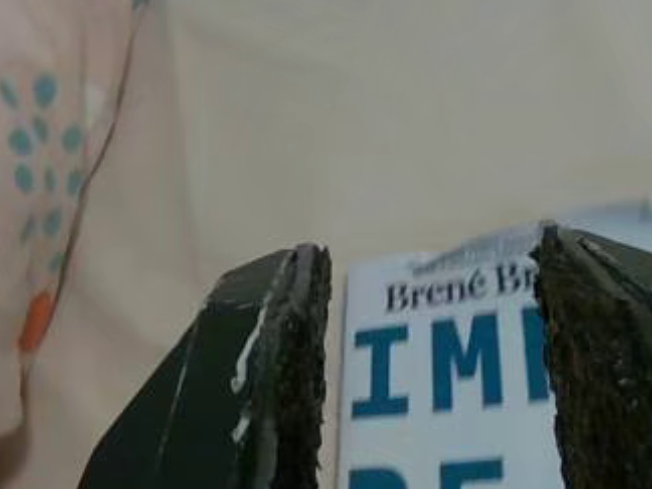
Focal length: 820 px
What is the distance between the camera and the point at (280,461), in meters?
0.073 m

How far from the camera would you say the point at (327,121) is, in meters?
0.436 m

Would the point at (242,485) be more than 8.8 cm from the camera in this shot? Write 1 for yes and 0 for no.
0

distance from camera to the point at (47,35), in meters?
0.408 m

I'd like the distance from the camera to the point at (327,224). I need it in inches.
15.6 in

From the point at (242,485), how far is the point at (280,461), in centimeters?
0.9 cm

